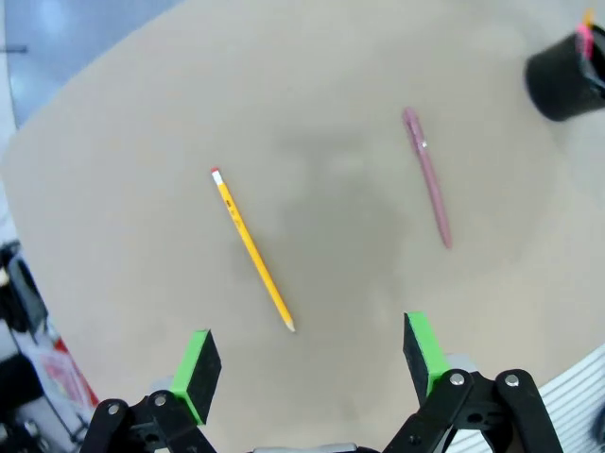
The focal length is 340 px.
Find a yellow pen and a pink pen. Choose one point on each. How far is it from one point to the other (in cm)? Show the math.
Yellow pen: at (223, 191), depth ≈ 32.7 cm
Pink pen: at (410, 120), depth ≈ 31.0 cm
Offset across the image ≈ 19.5 cm
Depth offset = 32.7 − 31.0 = 1.7 cm
Distance = √(offset across the image² + depth offset²) = √(19.5² + 1.7²) = 19.6 cm
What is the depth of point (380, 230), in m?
0.328
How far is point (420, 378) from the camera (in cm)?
11.0
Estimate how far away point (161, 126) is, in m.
0.330
